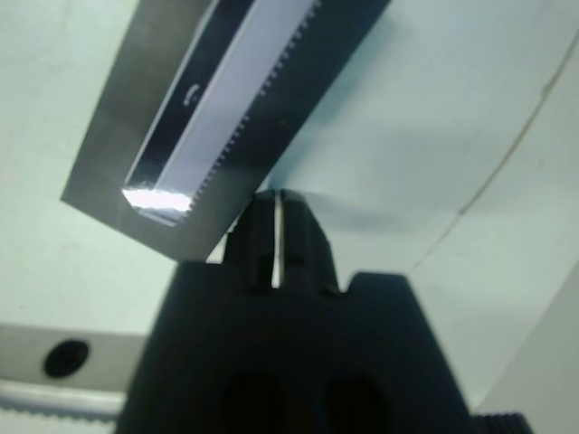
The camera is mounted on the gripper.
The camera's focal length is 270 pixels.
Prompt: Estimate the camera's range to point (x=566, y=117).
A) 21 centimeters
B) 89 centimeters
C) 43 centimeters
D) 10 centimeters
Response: D

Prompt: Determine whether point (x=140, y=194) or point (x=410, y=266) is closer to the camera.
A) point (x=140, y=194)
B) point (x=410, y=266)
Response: A

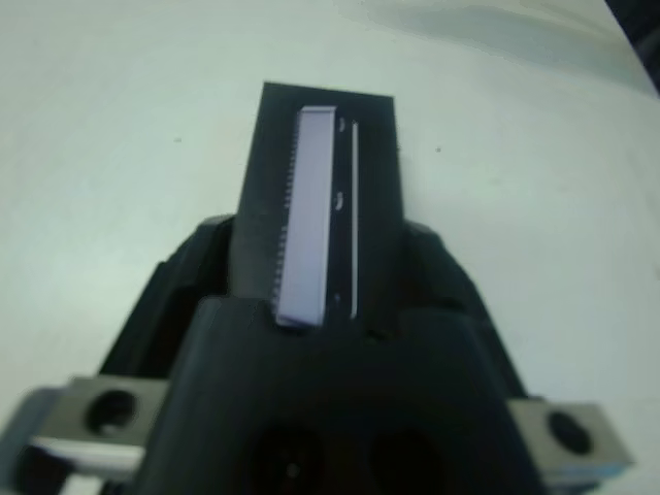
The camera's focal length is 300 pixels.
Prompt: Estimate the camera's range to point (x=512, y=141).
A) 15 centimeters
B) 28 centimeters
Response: A

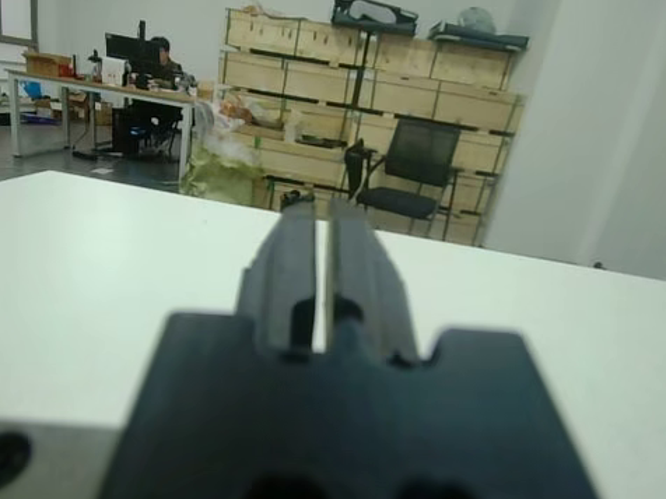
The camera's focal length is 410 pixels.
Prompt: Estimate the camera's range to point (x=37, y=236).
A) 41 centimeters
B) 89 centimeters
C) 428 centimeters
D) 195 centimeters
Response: A

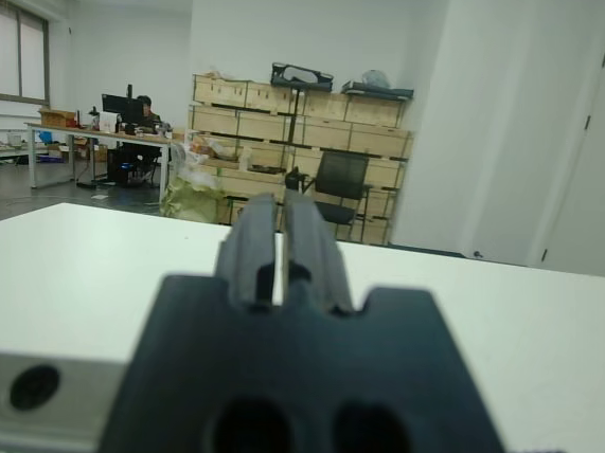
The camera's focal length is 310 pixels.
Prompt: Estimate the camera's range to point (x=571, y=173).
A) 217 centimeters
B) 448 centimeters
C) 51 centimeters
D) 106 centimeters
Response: A

